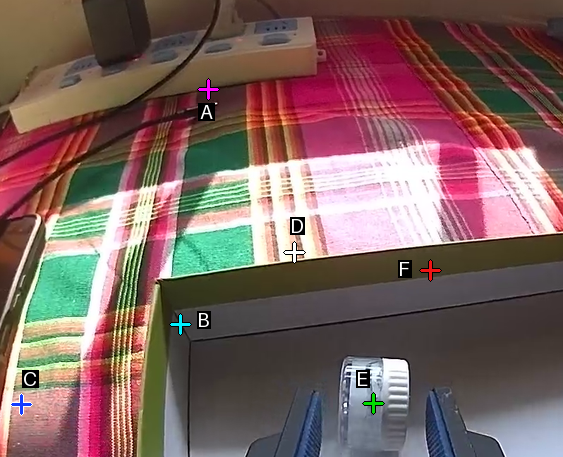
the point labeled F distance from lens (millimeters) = 135
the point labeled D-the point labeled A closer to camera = point labeled D
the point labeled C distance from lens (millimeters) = 144
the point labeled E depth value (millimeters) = 104
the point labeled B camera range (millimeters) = 145
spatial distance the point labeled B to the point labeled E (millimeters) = 73
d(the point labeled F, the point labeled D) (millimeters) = 62
